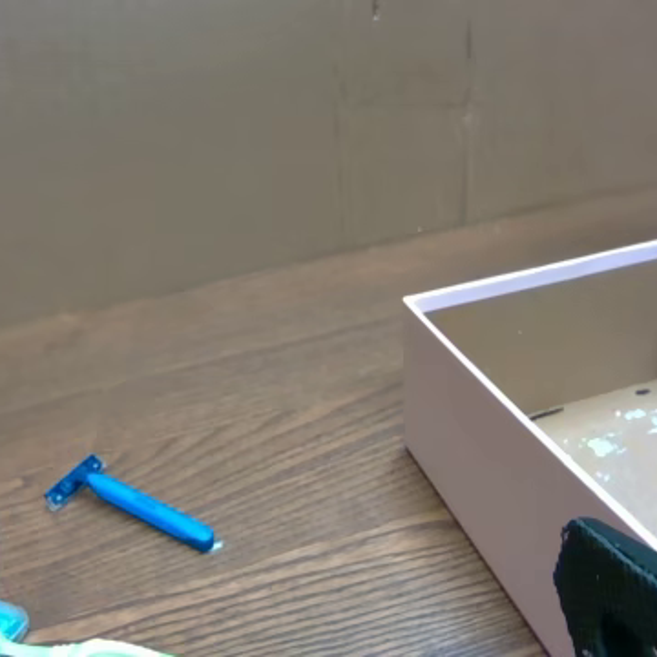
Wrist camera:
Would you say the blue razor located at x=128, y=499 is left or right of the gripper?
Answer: left
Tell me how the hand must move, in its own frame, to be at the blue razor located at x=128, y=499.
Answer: Left by 8.2cm / down by 16.2cm / forward by 18.8cm
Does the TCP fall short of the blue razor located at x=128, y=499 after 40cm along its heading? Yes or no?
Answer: No
